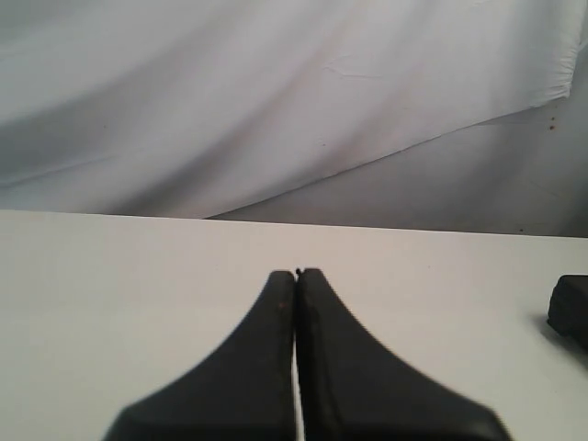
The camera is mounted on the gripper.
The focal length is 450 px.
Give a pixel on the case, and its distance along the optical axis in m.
(570, 311), 0.471 m
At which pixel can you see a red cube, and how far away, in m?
No red cube in view, so I can't say.
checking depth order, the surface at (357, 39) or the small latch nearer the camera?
I don't see the small latch anywhere in the frame.
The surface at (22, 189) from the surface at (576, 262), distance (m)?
Approximately 0.931 m.
